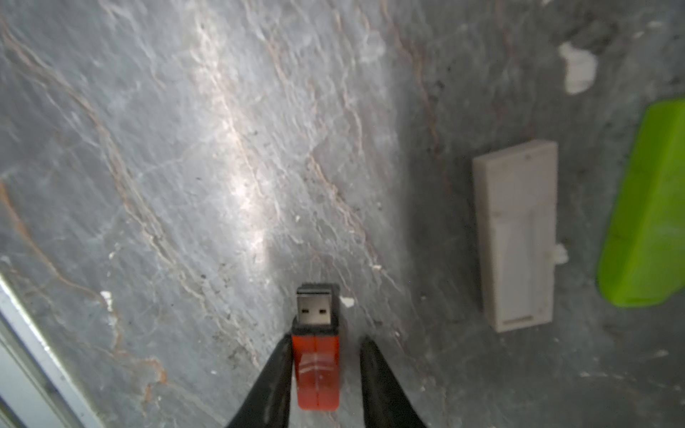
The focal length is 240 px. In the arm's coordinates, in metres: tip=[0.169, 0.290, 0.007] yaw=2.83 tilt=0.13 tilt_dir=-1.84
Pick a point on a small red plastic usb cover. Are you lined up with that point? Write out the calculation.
Small red plastic usb cover: at (315, 323)
Going straight down, the gripper lands at: (332, 351)
Gap right in the image ≈ -0.006 m
Gap up in the image ≈ 0.017 m
Image right, in the arm's axes = (cos(yaw), sin(yaw)) = (cos(2.83), sin(2.83)) = (-0.952, 0.307)
Image up, in the arm's axes = (-sin(yaw), cos(yaw)) = (-0.307, -0.952)
Move = gap right * image right + gap up * image up = -0.006 * (-0.952, 0.307) + 0.017 * (-0.307, -0.952) = (0.000, -0.018) m
Target = tip + move = (0.169, 0.290) + (0.000, -0.018) = (0.169, 0.272) m
Distance to move = sqrt(0.000^2 + (-0.018)^2) = 0.018 m
Lined up (within 0.02 m)? 0.018 < 0.02, so yes
